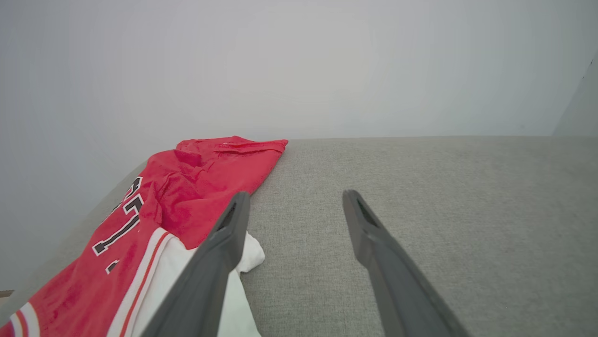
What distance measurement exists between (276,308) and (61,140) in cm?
78.9

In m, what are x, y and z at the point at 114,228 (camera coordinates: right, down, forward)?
(-0.201, 0.066, 0.249)

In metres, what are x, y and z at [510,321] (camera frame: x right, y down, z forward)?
(0.160, 0.116, 0.171)

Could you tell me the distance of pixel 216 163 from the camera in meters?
0.377

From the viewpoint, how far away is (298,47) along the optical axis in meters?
0.491

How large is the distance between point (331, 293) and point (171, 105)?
568mm

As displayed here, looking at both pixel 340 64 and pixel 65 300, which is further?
pixel 340 64

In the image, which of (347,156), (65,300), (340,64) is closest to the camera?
(65,300)

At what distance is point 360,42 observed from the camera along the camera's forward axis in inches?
19.20

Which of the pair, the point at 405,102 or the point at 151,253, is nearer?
the point at 151,253

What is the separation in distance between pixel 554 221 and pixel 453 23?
1.417 ft

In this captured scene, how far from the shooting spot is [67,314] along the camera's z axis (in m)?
0.189

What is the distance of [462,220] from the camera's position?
0.246 meters

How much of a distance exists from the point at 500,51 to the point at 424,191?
18.62 inches

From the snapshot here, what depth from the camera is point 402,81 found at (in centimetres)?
54.1

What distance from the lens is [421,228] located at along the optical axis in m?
0.240

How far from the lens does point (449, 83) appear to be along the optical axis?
0.547 meters

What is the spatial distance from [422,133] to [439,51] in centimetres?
20.4

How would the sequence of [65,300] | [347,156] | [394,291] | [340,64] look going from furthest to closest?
[340,64] > [347,156] > [65,300] > [394,291]

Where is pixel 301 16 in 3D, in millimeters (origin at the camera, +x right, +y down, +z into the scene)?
(4, -304, 456)

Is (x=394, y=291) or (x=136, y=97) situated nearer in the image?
(x=394, y=291)

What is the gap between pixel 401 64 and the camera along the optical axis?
1.701 feet

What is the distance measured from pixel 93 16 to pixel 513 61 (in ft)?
3.042
